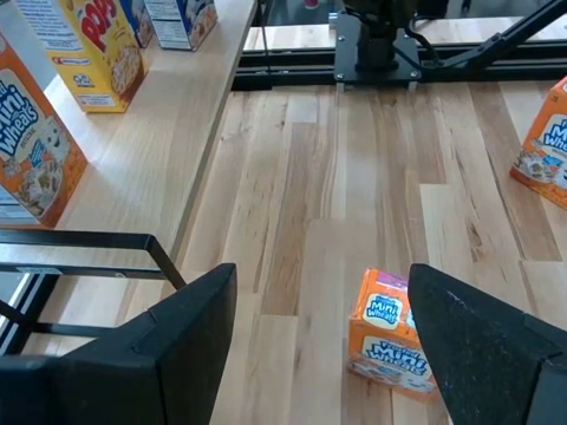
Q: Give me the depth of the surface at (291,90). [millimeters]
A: That's 599 mm.
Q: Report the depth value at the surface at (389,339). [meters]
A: Depth: 0.246 m.
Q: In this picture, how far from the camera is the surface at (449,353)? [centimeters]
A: Depth: 8.3 cm.
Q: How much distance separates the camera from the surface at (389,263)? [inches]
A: The camera is 15.8 in from the surface at (389,263).
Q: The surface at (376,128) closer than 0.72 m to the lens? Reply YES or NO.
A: YES
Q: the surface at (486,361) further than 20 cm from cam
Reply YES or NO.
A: NO
